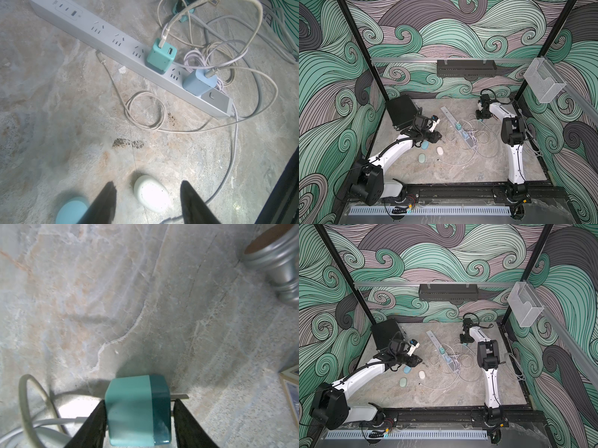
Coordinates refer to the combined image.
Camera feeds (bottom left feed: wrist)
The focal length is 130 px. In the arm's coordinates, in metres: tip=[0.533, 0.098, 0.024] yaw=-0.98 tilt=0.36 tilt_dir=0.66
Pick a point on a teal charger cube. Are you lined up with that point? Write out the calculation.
Teal charger cube: at (130, 408)
Where the gripper would land: (138, 406)
Gap right in the image ~ -0.006 m
Gap up in the image ~ 0.006 m
Image right, in the arm's axes = (cos(yaw), sin(yaw)) = (cos(-0.98), sin(-0.98)) = (0.557, -0.830)
Image up, in the arm's axes = (-sin(yaw), cos(yaw)) = (0.830, 0.557)
Move = gap right * image right + gap up * image up = -0.006 * (0.557, -0.830) + 0.006 * (0.830, 0.557) = (0.002, 0.008) m
Goal = tip + move = (0.533, 0.098) + (0.002, 0.008) = (0.535, 0.106) m
Distance to move = sqrt(0.002**2 + 0.008**2) = 0.008 m
Lined up (within 0.02 m)? 0.008 < 0.02, so yes
